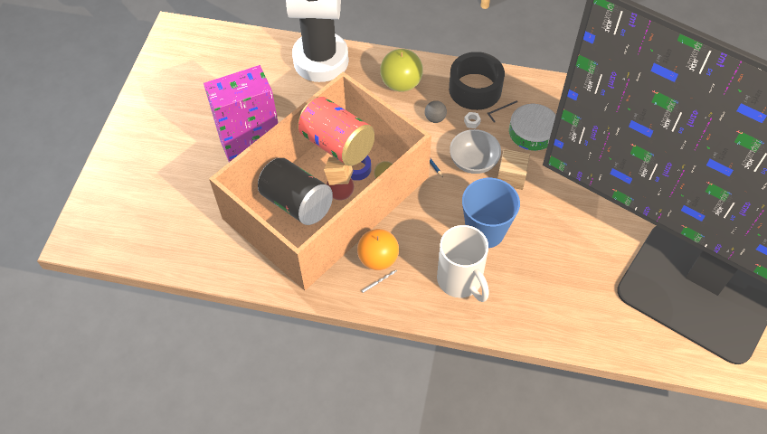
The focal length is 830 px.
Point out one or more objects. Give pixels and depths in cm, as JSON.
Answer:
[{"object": "cup", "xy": [490, 208], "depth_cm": 137.2}, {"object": "can", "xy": [532, 127], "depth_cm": 144.6}]

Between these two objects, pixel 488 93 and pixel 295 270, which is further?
pixel 488 93

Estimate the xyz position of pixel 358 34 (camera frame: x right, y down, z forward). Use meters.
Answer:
(-0.080, -0.588, 2.662)

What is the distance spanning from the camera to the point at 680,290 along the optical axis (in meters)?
1.30

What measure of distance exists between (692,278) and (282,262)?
64.9 cm

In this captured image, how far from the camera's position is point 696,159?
43.12 inches

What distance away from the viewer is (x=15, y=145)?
2.44 m

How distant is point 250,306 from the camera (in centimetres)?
132.8

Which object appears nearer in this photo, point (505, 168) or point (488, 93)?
point (505, 168)

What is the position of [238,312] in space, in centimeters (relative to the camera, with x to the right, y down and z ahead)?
(-37.8, 24.8, 214.8)

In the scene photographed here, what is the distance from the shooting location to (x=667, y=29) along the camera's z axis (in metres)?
0.97

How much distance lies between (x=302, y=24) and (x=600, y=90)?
1.927ft

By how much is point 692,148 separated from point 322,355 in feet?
4.02

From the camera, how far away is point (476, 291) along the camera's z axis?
1286mm

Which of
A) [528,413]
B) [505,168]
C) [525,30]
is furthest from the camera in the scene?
[525,30]

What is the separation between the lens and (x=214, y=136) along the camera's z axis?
1.49m

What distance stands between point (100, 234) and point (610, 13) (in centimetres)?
88.3

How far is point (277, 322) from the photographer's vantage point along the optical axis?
213.3 centimetres
